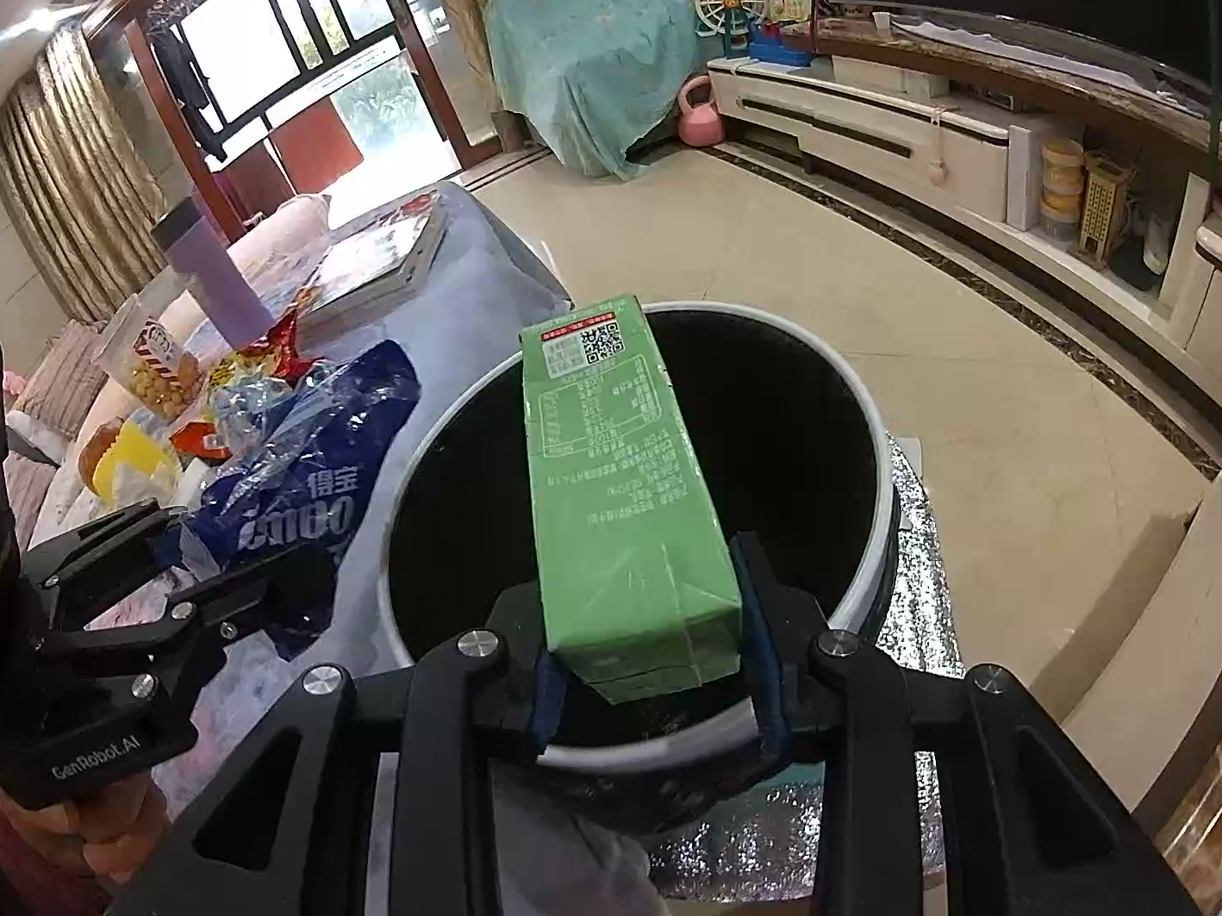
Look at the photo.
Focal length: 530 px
The green carton is approximately 35 mm in width.
Relative to the camera, the green carton sits at a depth of 92 mm.
